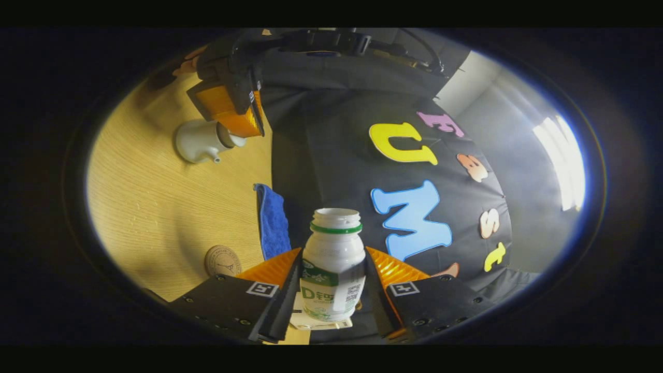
Estimate the camera's range to pixel column 343, row 200. (in inches) Answer: 23.2 inches
What distance separates pixel column 320, row 169 from the camera, in inches? Answer: 25.7 inches
Pixel column 366, row 123 vs the round coaster at pixel column 222, row 260: is the first one nearer the camera? Answer: No
What depth would a depth sensor at the camera report for pixel column 307, row 185, in inches? Answer: 24.8 inches
From the camera's point of view, which is nearer: pixel column 344, row 232 or pixel column 403, row 239? Answer: Pixel column 344, row 232
